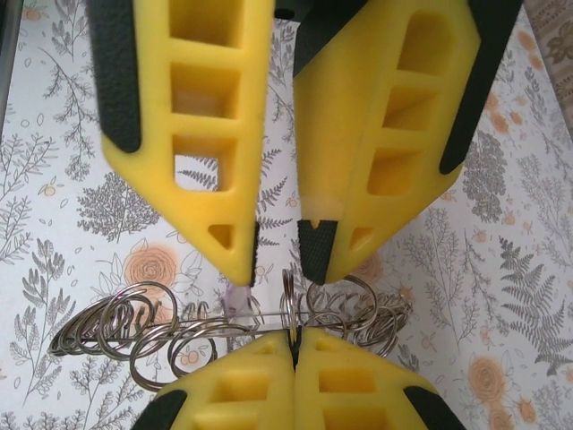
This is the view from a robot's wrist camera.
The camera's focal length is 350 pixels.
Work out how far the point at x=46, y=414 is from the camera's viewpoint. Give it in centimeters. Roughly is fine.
approximately 23 cm
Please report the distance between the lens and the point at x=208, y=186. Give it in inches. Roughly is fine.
approximately 12 in
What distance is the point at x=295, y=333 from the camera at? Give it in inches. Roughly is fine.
approximately 3 in
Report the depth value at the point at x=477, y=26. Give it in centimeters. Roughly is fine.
approximately 6 cm
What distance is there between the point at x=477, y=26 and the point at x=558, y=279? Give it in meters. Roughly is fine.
approximately 0.48 m
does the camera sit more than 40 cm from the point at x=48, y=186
no
